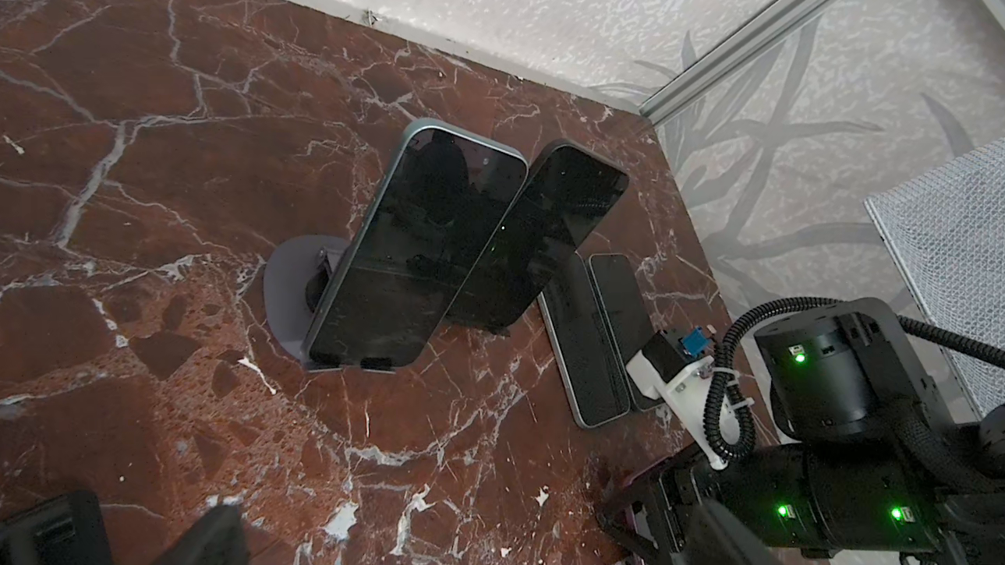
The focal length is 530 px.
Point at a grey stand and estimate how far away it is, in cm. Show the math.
Location: (312, 252)
Edges: (297, 358), (307, 235)
Span in pixels = √((307 - 297)² + (358 - 235)²) = 123 px
Real span ≈ 7.7 cm
Depth = focal length × real span / span in pixels = 530 × 7.7 / 123 = 33.2 cm
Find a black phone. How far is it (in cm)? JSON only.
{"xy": [567, 301], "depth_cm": 48.2}
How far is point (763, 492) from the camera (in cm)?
32.5
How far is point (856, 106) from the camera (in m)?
0.63
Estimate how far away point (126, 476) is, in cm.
24.7
